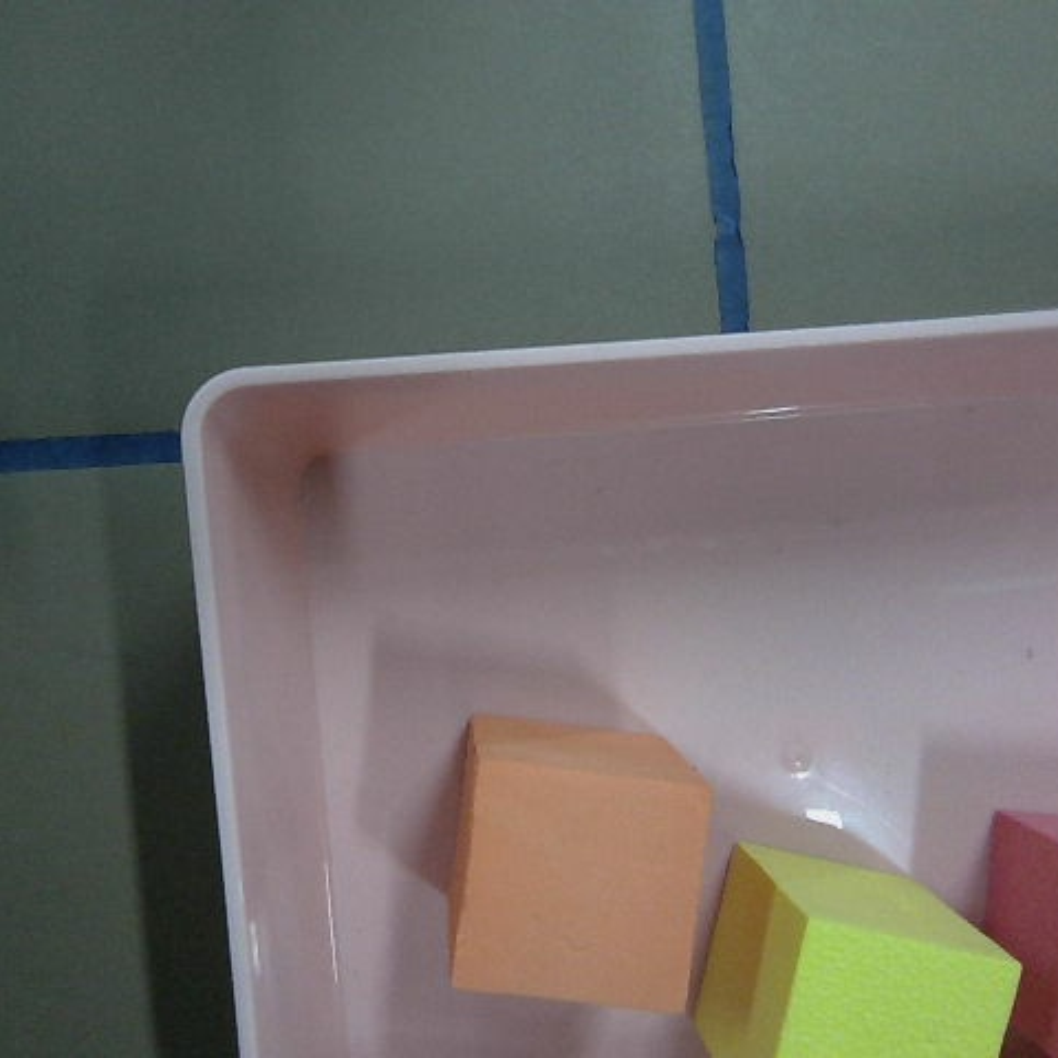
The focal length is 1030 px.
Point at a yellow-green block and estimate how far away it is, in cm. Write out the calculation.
Location: (836, 959)
Endpoints: (713, 946), (1011, 1011)
Size in pixels = sqrt((1011 - 713)^2 + (1011 - 946)^2) = 305 px
True size: about 8.5 cm
Depth = focal length * true size / size in pixels = 1030 * 8.5 / 305 = 28.7 cm
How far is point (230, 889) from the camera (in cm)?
22.6
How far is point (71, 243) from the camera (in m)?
0.32
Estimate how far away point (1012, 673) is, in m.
0.34
